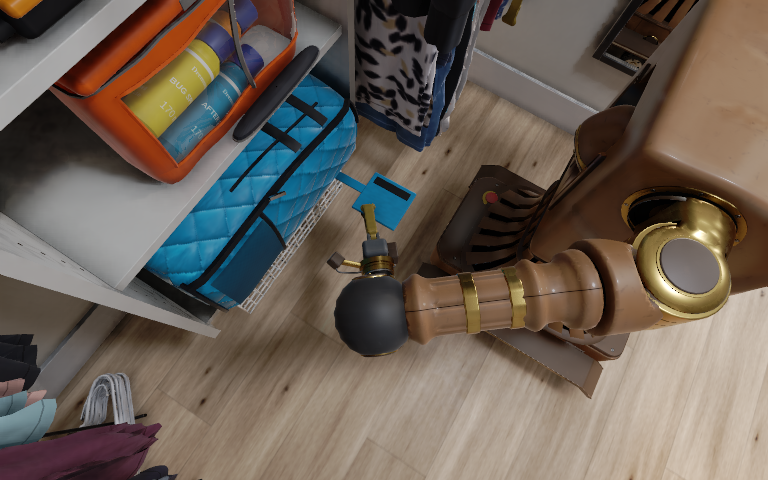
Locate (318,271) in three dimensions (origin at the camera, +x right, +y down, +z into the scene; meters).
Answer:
(-0.196, 0.094, 1.239)

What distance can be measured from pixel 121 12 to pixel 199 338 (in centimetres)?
99.1

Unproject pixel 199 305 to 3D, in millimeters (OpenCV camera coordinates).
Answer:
(-370, 131, 829)

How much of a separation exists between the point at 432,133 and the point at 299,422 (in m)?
0.834

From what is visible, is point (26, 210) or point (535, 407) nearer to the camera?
point (26, 210)

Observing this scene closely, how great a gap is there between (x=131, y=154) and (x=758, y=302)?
5.553 ft

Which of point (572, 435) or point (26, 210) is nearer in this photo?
point (26, 210)

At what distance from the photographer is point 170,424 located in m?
1.084

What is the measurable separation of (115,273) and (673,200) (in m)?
0.673

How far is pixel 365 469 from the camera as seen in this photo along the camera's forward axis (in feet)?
3.530

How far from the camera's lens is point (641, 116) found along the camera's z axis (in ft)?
1.660

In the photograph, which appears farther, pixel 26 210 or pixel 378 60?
pixel 378 60

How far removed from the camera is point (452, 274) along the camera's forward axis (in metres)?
1.116

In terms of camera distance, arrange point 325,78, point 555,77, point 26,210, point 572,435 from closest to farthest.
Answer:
point 26,210 → point 325,78 → point 572,435 → point 555,77

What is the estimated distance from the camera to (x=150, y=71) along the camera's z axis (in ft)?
1.373

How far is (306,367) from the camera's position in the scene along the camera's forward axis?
3.769ft

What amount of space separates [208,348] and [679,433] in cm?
133.0

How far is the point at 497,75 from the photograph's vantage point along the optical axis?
140.7cm

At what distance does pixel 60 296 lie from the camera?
0.929m

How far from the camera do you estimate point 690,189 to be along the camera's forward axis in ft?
1.466

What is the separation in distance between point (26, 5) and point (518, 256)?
842 mm

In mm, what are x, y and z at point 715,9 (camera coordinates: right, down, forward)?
(409, -284, 510)

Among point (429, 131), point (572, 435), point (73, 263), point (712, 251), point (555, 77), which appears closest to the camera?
point (712, 251)
